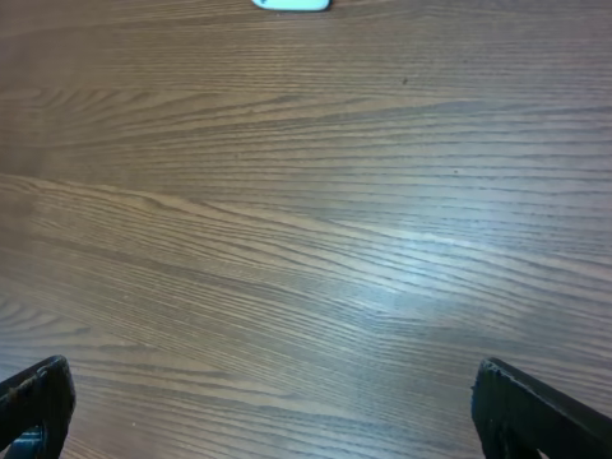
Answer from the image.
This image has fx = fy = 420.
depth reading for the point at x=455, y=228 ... 0.357 m.
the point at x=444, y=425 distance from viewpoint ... 0.338 m.
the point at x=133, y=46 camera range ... 0.492 m.
